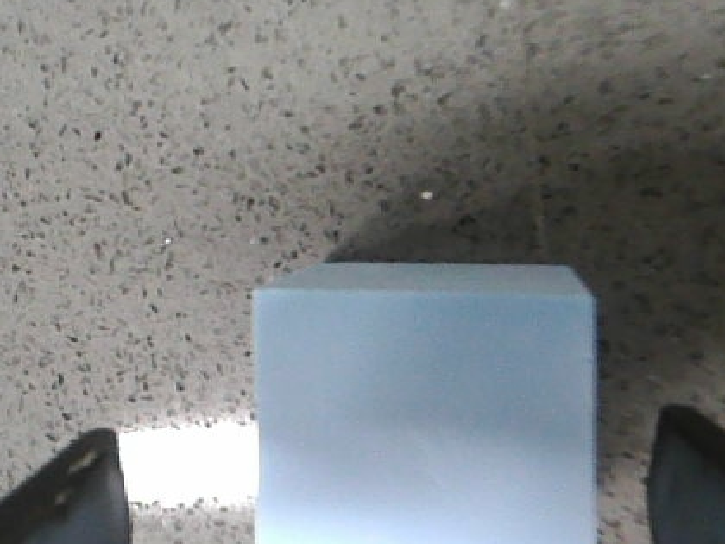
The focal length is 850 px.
(1) What depth would a depth sensor at the camera report for the spot at [245, 253] (metres)? A rough figure will do. Leave out the unit.
Solution: 0.21
(2) camera to the spot at [577, 178] distance pls
Give it in metres. A rough figure will do. Leave out the unit.
Solution: 0.20
(3) Give me the range from the camera to the spot at [565, 461]. Give it in metres. A rough figure will do. Leave out the unit.
Solution: 0.15
(4) How far is the spot at [577, 178] from the spot at [245, 253] (metres)? A rough figure will do. Leave out the unit.
Solution: 0.08
